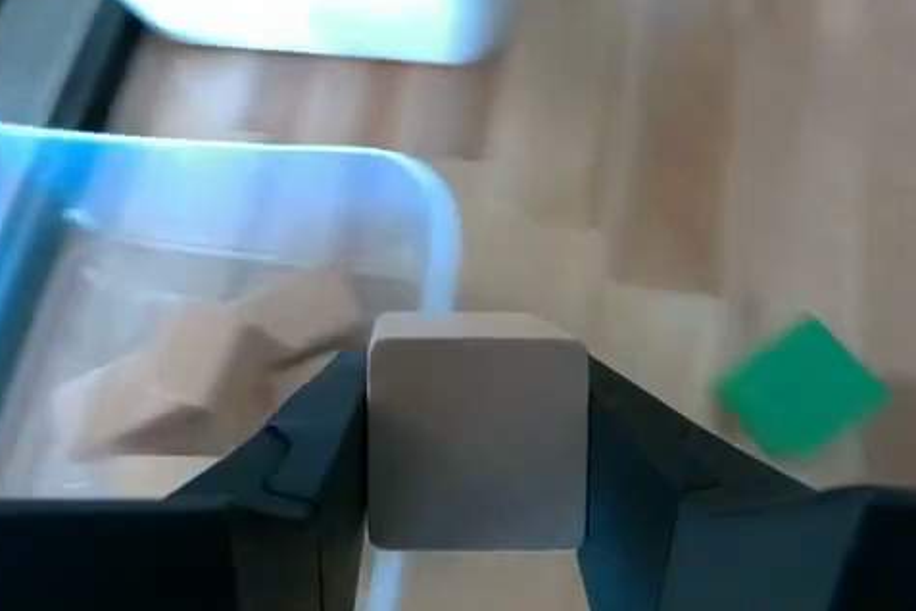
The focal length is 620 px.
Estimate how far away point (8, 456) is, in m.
0.252
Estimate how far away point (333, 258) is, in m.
0.255
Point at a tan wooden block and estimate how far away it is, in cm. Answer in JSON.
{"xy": [475, 373], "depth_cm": 8.6}
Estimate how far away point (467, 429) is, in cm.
8.7
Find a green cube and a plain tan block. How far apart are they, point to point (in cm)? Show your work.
Green cube: pixel (799, 392), depth: about 17.9 cm
Plain tan block: pixel (310, 312), depth: about 22.9 cm
Gap across the image: about 15.1 cm
Depth gap = 22.9 - 17.9 = 5.0 cm
Total distance = sqrt(gap across the image^2 + depth gap^2) = sqrt(15.1^2 + 5.0^2) = 15.9 cm
